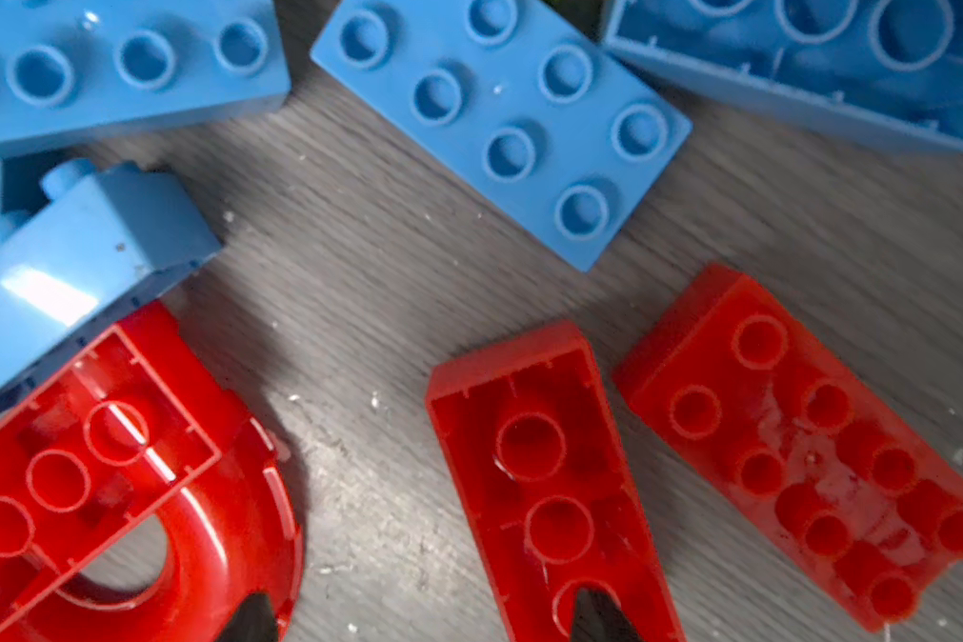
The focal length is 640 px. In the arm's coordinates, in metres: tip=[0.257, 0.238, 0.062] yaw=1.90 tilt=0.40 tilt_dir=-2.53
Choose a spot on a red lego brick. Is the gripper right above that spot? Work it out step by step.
Red lego brick: at (515, 401)
Where the gripper would land: (450, 475)
Error right in the picture ≈ 0.013 m
Error up in the picture ≈ 0.023 m
Picture right, in the arm's axes = (cos(yaw), sin(yaw)) = (cos(1.90), sin(1.90)) = (-0.323, 0.946)
Picture up, in the arm's axes = (-sin(yaw), cos(yaw)) = (-0.946, -0.323)
Move = error right × picture right + error up × picture up = 0.013 × (-0.323, 0.946) + 0.023 × (-0.946, -0.323) = (-0.026, 0.005) m
Target = tip + move = (0.257, 0.238) + (-0.026, 0.005) = (0.231, 0.243) m
Length of the move = √((-0.026)² + 0.005²) = 0.026 m
Lined up (within 0.02 m)? 0.026 ≥ 0.02, so no
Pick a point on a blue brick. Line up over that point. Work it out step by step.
Blue brick: at (452, 51)
Where the gripper would land: (450, 475)
Error right in the picture ≈ 0.002 m
Error up in the picture ≈ 0.082 m
Picture right, in the arm's axes = (cos(yaw), sin(yaw)) = (cos(1.90), sin(1.90)) = (-0.323, 0.946)
Picture up, in the arm's axes = (-sin(yaw), cos(yaw)) = (-0.946, -0.323)
Move = error right × picture right + error up × picture up = 0.002 × (-0.323, 0.946) + 0.082 × (-0.946, -0.323) = (-0.078, -0.025) m
Target = tip + move = (0.257, 0.238) + (-0.078, -0.025) = (0.179, 0.213) m
Length of the move = √((-0.078)² + (-0.025)²) = 0.082 m
Already lined up (within 0.02 m)? 0.082 ≥ 0.02, so no
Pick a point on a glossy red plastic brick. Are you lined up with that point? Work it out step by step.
Glossy red plastic brick: at (135, 421)
Where the gripper would land: (450, 475)
Error right in the picture ≈ -0.062 m
Error up in the picture ≈ 0.016 m
Picture right, in the arm's axes = (cos(yaw), sin(yaw)) = (cos(1.90), sin(1.90)) = (-0.323, 0.946)
Picture up, in the arm's axes = (-sin(yaw), cos(yaw)) = (-0.946, -0.323)
Move = error right × picture right + error up × picture up = -0.062 × (-0.323, 0.946) + 0.016 × (-0.946, -0.323) = (0.005, -0.064) m
Target = tip + move = (0.257, 0.238) + (0.005, -0.064) = (0.262, 0.174) m
Length of the move = √(0.005² + (-0.064)²) = 0.064 m
Lined up (within 0.02 m)? 0.064 ≥ 0.02, so no
